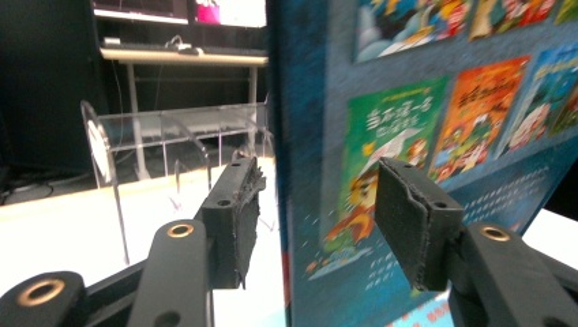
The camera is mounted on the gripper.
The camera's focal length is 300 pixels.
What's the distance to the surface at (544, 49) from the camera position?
Looks like 15.0 cm.
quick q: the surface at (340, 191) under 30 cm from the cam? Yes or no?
yes
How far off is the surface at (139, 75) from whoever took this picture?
About 171.5 cm.
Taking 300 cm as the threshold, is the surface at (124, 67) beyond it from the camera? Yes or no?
no
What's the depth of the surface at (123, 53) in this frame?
The depth is 126.5 cm.
